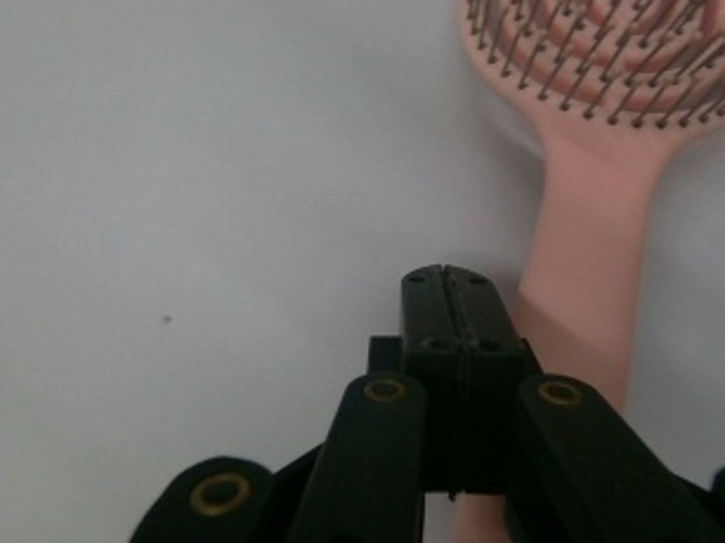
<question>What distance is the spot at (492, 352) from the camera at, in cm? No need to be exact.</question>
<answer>7</answer>
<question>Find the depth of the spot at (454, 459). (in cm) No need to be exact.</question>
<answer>8</answer>
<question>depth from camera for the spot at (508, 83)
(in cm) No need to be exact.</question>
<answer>12</answer>
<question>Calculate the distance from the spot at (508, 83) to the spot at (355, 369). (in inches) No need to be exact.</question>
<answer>3</answer>
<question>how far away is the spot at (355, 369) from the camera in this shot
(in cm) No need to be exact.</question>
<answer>12</answer>
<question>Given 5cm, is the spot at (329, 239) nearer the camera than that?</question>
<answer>no</answer>
